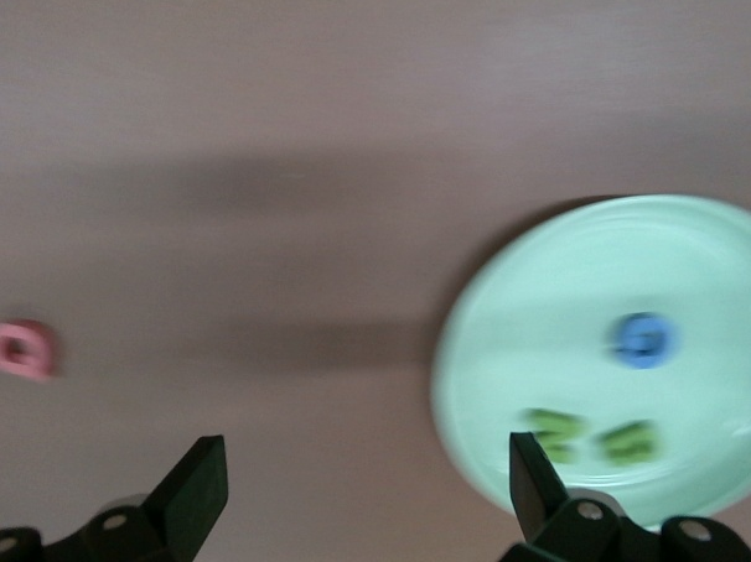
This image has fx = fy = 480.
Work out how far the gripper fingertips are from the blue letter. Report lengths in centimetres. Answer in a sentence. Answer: From the end effector fingertips to the blue letter it is 17.8cm.
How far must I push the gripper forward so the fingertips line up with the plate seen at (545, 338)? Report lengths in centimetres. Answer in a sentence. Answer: The forward distance from the fingertips along the tool axis to the plate is 10.4cm.
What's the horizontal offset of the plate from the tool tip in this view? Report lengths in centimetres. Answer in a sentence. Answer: To be in line with the plate, the fingertips should slide 9.3cm to the right.
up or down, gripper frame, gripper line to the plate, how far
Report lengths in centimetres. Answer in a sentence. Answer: In the eye-in-hand camera, the up/down gap between the gripper's aim and the plate is 0.8cm up.
